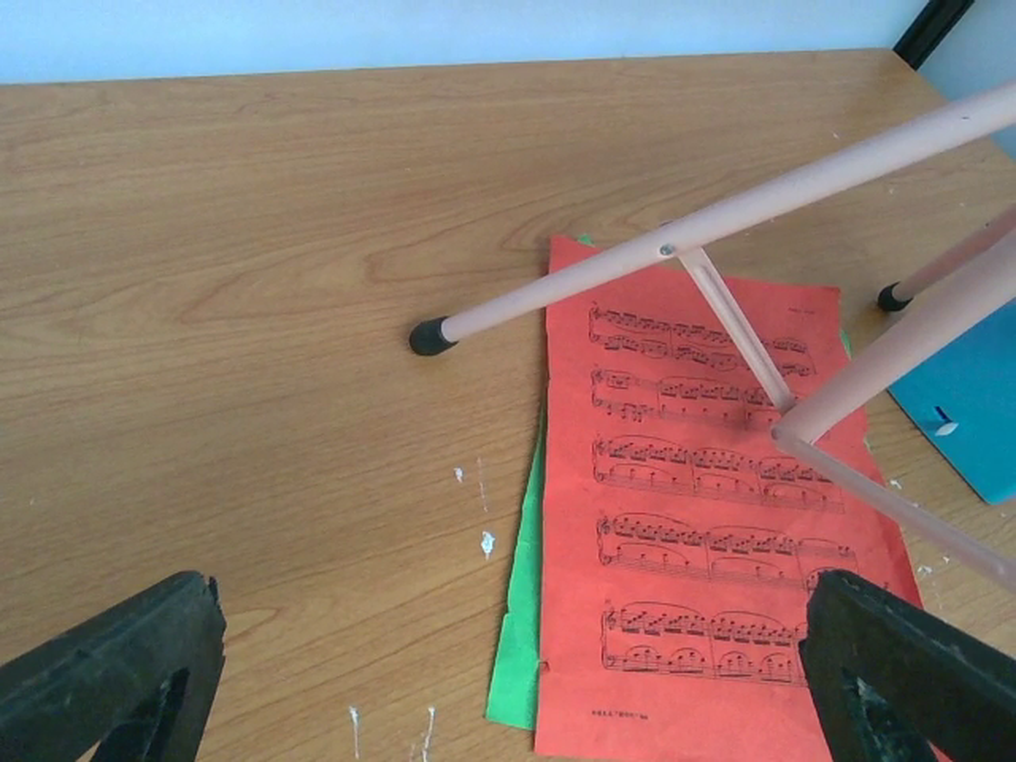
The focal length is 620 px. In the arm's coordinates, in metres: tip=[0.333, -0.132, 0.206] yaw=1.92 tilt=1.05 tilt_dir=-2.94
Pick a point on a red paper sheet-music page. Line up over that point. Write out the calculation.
Red paper sheet-music page: at (689, 535)
Where the gripper would land: (401, 729)
Error right in the picture: about 0.142 m
Error up in the picture: about 0.093 m
Picture right, in the arm's axes = (cos(yaw), sin(yaw)) = (cos(1.92), sin(1.92)) = (-0.342, 0.940)
Picture up, in the arm's axes = (-sin(yaw), cos(yaw)) = (-0.940, -0.342)
Move = error right * picture right + error up * picture up = 0.142 * (-0.342, 0.940) + 0.093 * (-0.940, -0.342) = (-0.136, 0.102) m
Goal = tip + move = (0.333, -0.132) + (-0.136, 0.102) = (0.197, -0.030) m
Distance to move = sqrt((-0.136)^2 + 0.102^2) = 0.170 m
Lined up before the move (within 0.02 m)? 0.170 >= 0.02, so no
